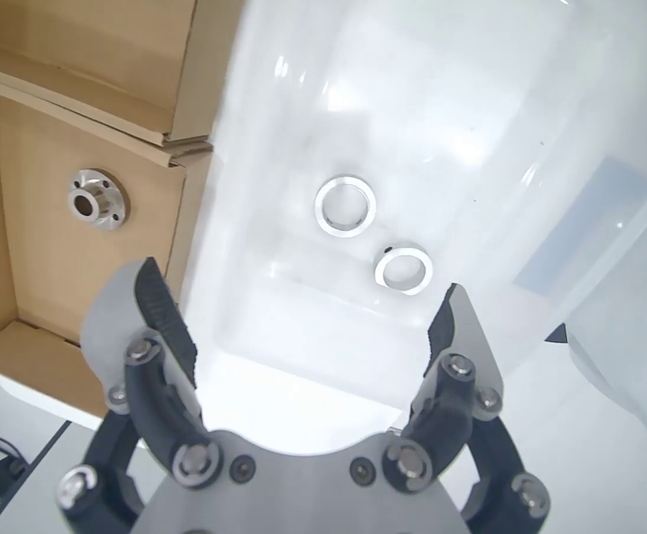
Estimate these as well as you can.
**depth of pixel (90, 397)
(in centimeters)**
Around 29.7 centimeters.

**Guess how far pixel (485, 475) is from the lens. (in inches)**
It's 2.7 inches away.

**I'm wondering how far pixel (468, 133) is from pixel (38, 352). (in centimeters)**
Around 50.8 centimeters.

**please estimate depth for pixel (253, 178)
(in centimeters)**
It's about 23.2 centimeters away.

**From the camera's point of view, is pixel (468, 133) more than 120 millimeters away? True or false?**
True.

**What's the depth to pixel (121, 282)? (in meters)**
Estimated at 0.097 meters.

